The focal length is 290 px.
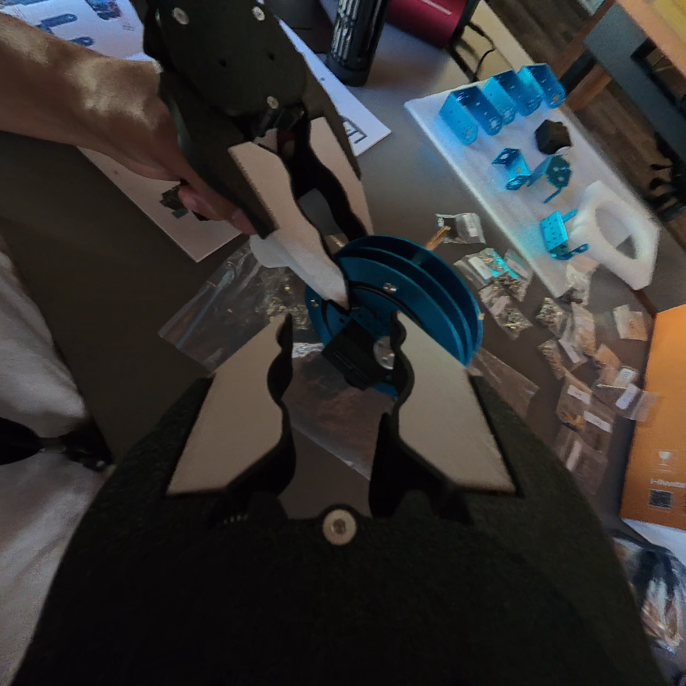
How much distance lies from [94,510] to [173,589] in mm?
28

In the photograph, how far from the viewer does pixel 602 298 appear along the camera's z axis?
0.37 meters

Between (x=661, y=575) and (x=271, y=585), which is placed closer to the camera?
(x=271, y=585)

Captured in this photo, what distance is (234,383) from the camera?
0.294 feet

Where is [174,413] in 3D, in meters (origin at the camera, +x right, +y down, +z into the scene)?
(-0.046, 0.020, 0.079)

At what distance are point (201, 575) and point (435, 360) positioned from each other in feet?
0.27

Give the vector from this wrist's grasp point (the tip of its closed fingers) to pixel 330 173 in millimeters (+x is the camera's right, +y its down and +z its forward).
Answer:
(-7, -86, 19)

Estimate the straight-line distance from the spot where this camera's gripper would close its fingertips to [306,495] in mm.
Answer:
145

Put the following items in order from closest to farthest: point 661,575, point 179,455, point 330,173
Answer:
point 179,455 < point 330,173 < point 661,575

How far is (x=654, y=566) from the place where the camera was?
0.25m

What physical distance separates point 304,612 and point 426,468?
0.117 ft

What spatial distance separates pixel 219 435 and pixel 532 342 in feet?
1.12

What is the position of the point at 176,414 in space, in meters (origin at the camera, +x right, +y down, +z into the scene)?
(-0.046, 0.020, 0.079)

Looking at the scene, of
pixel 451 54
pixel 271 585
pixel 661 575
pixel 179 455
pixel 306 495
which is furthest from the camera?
pixel 451 54

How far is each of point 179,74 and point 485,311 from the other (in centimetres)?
30.3

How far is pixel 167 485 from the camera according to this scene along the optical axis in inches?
2.45

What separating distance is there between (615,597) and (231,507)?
0.07 m

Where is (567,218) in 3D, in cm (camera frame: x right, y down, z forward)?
(28.3, -15.6, 36.3)

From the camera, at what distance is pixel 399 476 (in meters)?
0.07

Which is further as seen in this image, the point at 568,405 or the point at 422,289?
the point at 568,405

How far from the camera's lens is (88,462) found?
0.599 ft

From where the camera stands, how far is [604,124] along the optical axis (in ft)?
6.72

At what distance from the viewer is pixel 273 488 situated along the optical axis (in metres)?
0.07

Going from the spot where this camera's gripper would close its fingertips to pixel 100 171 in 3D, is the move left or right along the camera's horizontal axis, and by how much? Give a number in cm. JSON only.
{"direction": "left", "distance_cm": 20.6}

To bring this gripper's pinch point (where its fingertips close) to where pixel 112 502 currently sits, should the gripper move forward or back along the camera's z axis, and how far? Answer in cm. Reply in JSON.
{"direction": "back", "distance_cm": 9.3}

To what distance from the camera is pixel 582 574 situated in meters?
0.05

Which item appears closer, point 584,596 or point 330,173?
point 584,596
